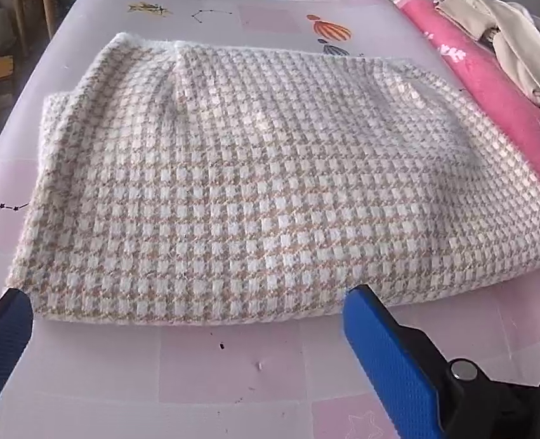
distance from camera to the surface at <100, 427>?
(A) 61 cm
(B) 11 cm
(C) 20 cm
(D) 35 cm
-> (C) 20 cm
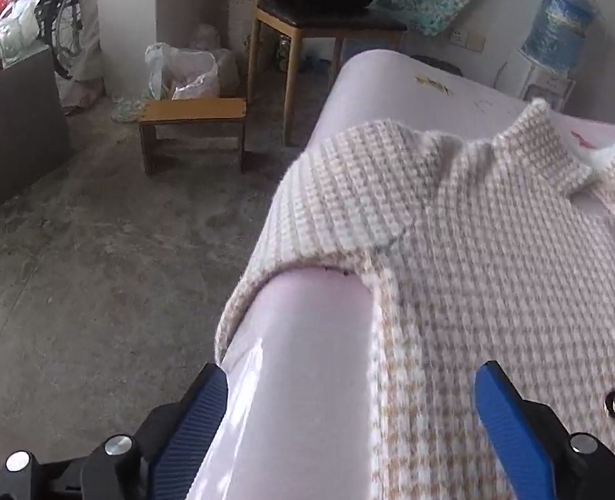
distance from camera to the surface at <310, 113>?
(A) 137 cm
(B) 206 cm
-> (A) 137 cm
